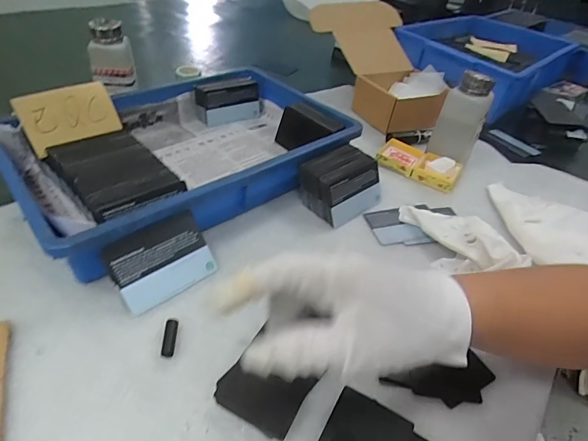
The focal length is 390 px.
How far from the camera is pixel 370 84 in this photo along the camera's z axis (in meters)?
0.60

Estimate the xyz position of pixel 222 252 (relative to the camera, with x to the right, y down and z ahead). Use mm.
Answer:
(-71, 32, 382)

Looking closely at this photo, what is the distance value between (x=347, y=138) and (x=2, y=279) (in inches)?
15.13

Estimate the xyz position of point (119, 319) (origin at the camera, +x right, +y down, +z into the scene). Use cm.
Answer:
(-14.4, 8.2, 32.1)

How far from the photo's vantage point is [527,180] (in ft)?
1.82

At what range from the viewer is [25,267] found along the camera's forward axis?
1.165 ft

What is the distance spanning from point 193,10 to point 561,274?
1.96 m

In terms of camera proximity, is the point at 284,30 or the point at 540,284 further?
the point at 284,30

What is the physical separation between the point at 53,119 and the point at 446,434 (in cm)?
46.4

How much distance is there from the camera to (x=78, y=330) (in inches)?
12.28

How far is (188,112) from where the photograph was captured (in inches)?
22.39

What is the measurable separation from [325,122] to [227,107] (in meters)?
0.15

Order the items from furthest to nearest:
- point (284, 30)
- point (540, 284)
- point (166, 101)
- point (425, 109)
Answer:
point (284, 30) → point (425, 109) → point (166, 101) → point (540, 284)

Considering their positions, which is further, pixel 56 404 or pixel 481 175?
pixel 481 175

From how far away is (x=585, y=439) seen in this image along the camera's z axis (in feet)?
3.48

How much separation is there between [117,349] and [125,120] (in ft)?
1.07

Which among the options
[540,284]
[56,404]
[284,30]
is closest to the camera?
[56,404]

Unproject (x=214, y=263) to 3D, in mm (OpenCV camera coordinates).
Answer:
(-76, 41, 371)

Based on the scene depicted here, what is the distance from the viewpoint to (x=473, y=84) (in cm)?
49.6

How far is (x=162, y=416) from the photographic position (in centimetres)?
27.0

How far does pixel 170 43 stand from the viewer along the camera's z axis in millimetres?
1419

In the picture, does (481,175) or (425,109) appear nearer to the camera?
(481,175)

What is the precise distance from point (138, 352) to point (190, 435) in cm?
7.6
